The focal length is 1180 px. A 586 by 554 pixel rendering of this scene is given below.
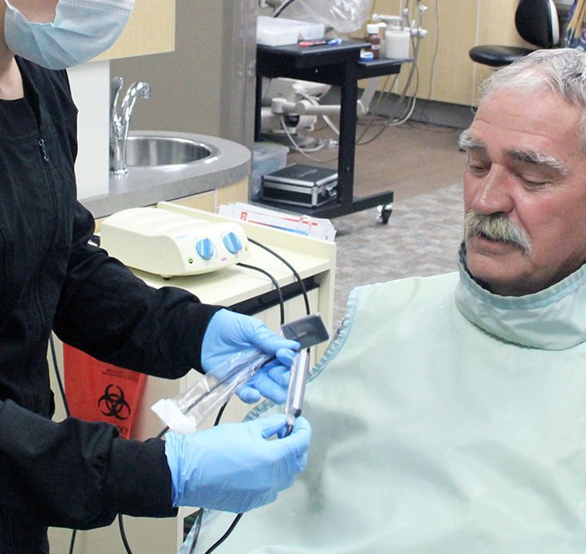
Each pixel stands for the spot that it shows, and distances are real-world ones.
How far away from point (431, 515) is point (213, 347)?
34 cm

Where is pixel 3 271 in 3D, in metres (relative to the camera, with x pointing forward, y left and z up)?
(1.16, 0.29, 0.01)

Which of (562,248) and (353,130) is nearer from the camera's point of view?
(562,248)

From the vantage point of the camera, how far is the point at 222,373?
142cm

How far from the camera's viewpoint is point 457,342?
1.60m

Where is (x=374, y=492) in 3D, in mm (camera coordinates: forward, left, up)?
(1525, -104, -274)

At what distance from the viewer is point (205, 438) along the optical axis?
121cm

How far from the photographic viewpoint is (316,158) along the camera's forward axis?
6038 mm

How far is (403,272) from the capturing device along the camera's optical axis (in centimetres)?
440

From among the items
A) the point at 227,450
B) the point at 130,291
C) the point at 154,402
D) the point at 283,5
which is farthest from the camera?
the point at 283,5

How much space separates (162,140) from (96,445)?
2.26m

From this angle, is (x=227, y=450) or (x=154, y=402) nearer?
(x=227, y=450)

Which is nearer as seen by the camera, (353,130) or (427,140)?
(353,130)

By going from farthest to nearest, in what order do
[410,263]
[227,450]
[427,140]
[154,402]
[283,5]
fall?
[427,140] > [283,5] > [410,263] > [154,402] > [227,450]

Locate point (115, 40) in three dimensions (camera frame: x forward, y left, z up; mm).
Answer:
(1331, 203, 271)

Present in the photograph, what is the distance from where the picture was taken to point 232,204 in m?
2.47

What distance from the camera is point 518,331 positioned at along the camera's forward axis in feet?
5.04

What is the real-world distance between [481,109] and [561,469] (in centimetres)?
47

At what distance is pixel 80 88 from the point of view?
8.59 ft

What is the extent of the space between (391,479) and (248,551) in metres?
0.20

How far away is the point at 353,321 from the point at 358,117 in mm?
5373

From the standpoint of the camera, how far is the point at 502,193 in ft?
5.00

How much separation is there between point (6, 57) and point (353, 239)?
3624 millimetres
